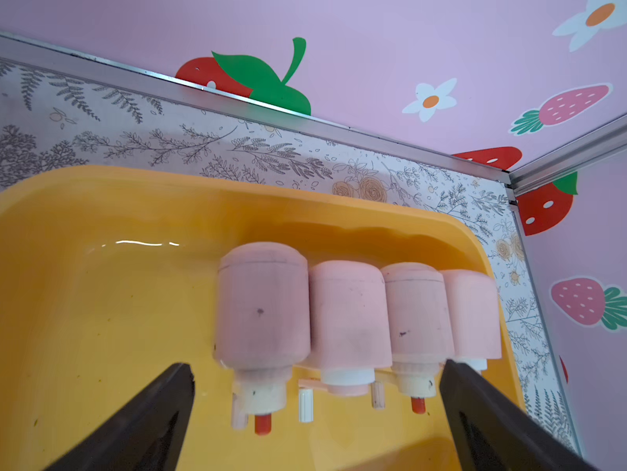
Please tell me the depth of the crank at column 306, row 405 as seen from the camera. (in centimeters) 20.1 cm
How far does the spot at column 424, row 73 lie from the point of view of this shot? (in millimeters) 284 mm
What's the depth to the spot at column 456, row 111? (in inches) 13.2 in
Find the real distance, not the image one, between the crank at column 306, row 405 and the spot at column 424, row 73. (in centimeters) 32.1 cm
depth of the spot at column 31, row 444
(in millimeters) 158 mm
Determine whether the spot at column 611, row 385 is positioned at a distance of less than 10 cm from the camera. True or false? False
